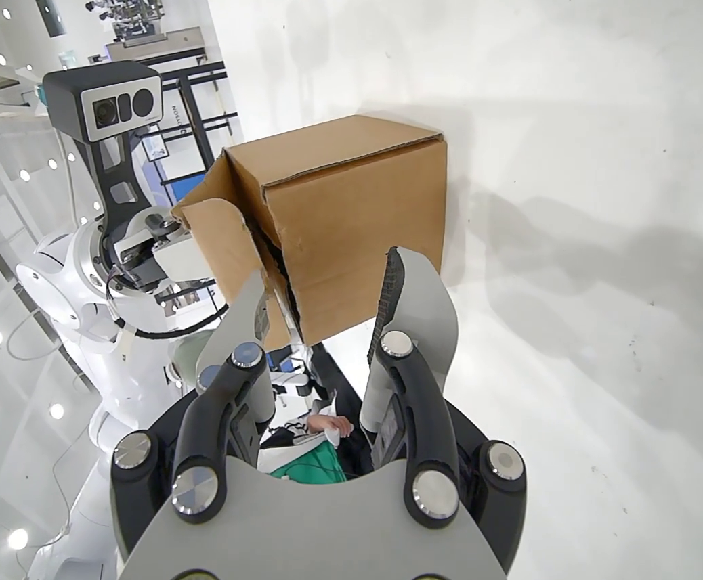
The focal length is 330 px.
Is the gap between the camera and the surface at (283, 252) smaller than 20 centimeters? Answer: Yep.
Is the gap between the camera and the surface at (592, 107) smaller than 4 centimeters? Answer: Nope.
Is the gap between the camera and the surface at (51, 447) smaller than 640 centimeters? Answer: Yep.
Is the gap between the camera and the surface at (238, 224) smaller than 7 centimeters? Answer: Nope.
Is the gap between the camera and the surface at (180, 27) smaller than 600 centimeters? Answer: Yep.
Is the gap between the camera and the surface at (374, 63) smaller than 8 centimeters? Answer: Nope.
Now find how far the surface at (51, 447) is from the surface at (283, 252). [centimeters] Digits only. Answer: 573.0
